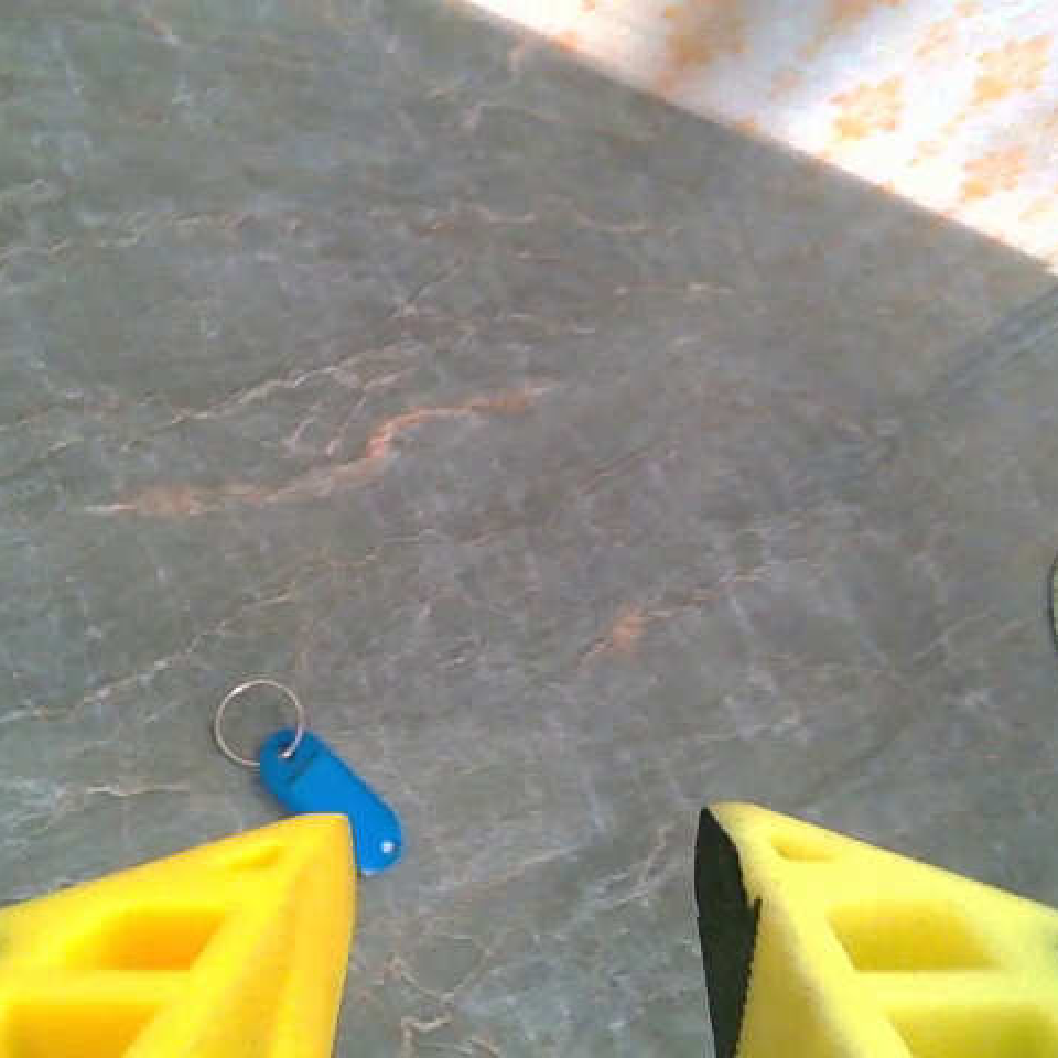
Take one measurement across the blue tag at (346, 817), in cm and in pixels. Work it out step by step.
True span ≈ 4.8 cm
Edges: (269, 740), (392, 863)
Apparent span = √((392 − 269)² + (863 − 740)²) = 174 px
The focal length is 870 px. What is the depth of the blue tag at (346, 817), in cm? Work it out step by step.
Depth = focal length × true span / apparent span = 870 × 4.8 / 174 = 24.0 cm
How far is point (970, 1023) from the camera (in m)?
0.057
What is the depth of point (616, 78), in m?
0.504
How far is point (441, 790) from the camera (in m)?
0.262
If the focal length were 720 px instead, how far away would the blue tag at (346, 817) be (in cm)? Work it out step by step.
Depth = focal length × true span / apparent span = 720 × 4.8 / 174 = 19.9 cm
